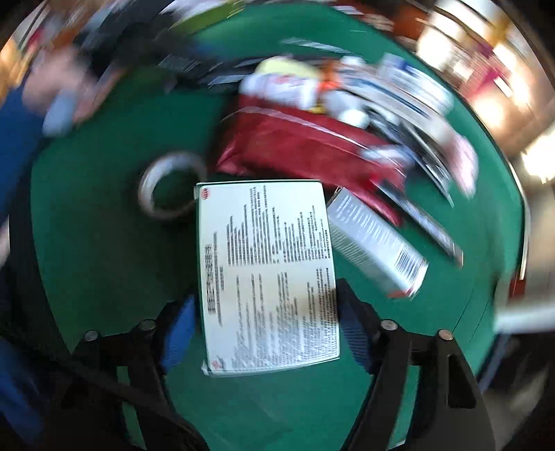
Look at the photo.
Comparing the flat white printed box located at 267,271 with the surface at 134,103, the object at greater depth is the surface at 134,103.
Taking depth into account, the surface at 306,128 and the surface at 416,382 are 258mm apart.
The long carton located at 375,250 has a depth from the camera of 128mm.
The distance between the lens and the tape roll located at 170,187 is 166mm.
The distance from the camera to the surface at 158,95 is 200mm.
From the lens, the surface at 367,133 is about 169mm away.
